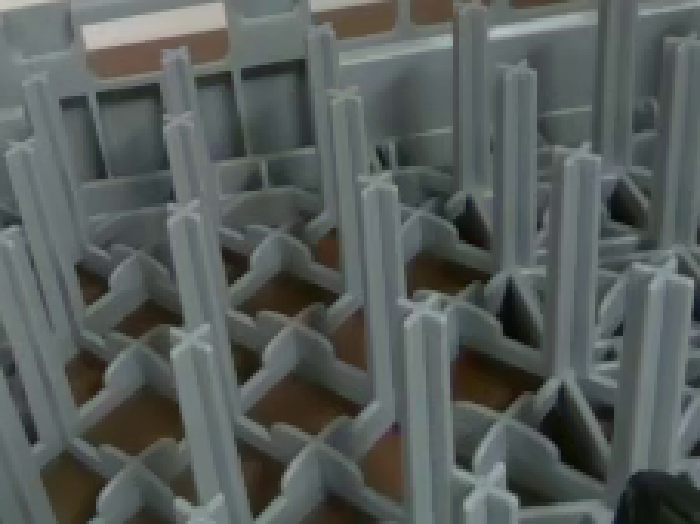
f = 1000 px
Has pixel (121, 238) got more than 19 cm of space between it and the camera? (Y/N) Y
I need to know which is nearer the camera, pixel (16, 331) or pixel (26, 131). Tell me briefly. It's pixel (16, 331).
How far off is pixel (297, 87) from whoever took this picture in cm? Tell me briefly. About 43.6 cm.
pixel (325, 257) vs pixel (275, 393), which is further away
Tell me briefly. Pixel (325, 257) lies farther out.
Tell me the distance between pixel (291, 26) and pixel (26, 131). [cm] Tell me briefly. About 12.4 cm.
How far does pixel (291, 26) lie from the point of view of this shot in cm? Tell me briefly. That's 42.1 cm.
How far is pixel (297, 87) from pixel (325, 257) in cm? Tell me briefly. Close to 8.5 cm.
